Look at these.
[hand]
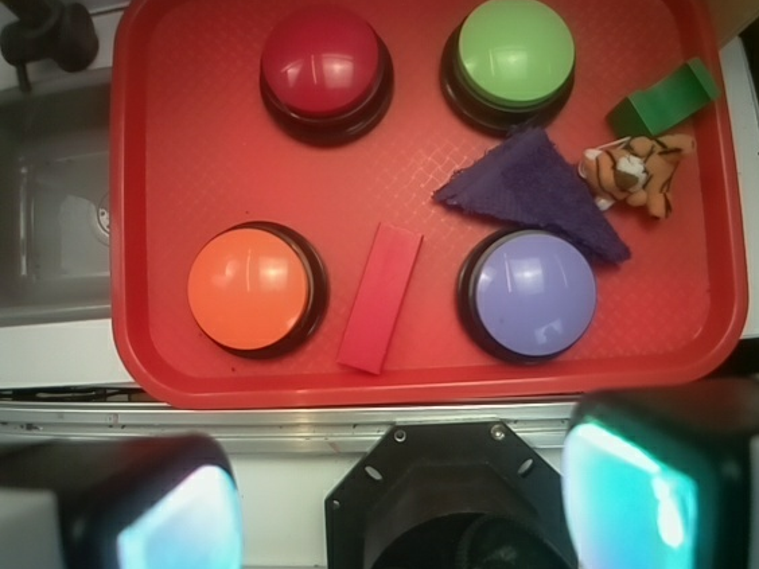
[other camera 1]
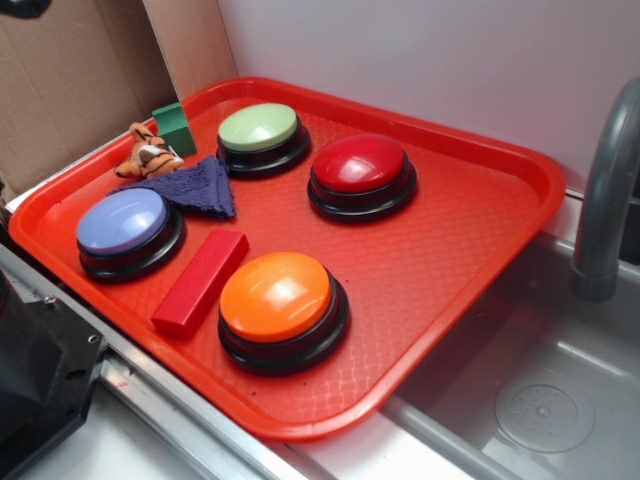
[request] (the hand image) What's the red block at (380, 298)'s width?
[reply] 3 cm
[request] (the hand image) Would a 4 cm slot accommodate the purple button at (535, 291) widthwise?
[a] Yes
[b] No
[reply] b
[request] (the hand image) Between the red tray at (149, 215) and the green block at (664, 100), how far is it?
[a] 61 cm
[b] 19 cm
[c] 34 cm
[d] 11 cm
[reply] c
